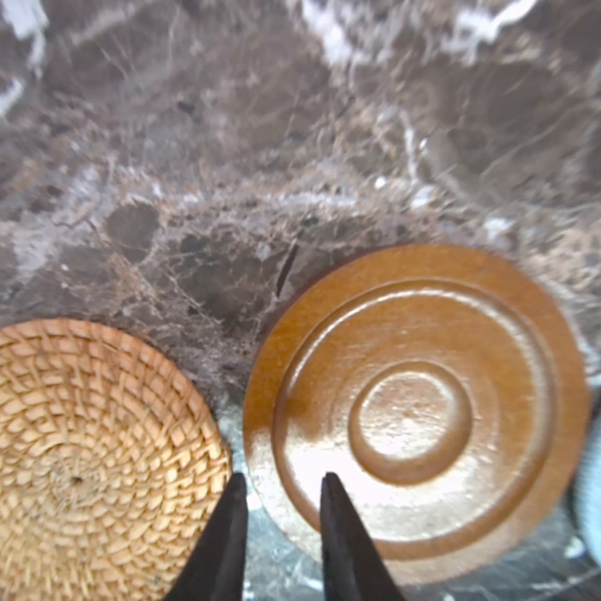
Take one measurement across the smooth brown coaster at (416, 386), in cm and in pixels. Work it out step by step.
Physical size ≈ 10.9 cm
Opposite edges: (255, 363), (578, 457)
Size in pixels = √((578 − 255)² + (457 − 363)²) = 336 px
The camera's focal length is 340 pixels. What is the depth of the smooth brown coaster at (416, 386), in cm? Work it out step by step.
Depth = focal length × physical size ÷ size in pixels = 340 × 10.9 ÷ 336 = 11.0 cm
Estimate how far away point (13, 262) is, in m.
0.106
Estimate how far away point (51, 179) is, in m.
0.102
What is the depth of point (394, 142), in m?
0.101
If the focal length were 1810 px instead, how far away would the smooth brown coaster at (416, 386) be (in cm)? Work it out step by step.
Depth = focal length × physical size ÷ size in pixels = 1810 × 10.9 ÷ 336 = 58.7 cm
